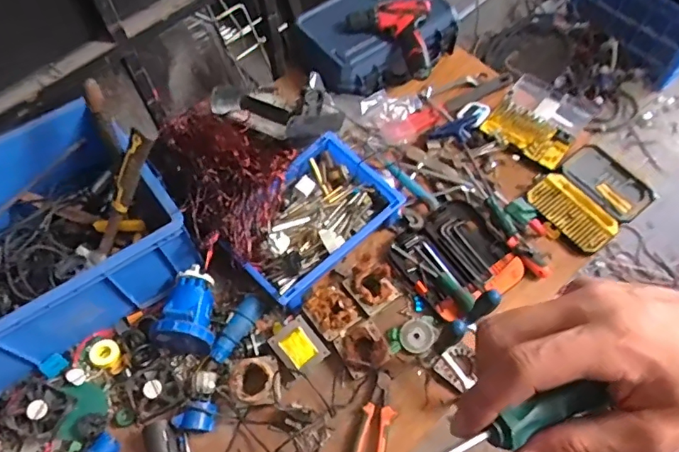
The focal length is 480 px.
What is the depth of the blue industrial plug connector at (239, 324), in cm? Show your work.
Edge pixels: (257, 298), (216, 362)
True span ≈ 13.8 cm
Span in pixels = √((257 − 216)² + (362 − 298)²) = 76 px
Depth = focal length × true span ÷ span in pixels = 480 × 13.8 ÷ 76 = 87.2 cm
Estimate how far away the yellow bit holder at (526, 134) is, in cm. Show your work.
Edge pixels: (490, 113), (565, 155)
True span ≈ 19.6 cm
Span in pixels = √((565 − 490)² + (155 − 113)²) = 86 px
Depth = focal length × true span ÷ span in pixels = 480 × 19.6 ÷ 86 = 109.4 cm
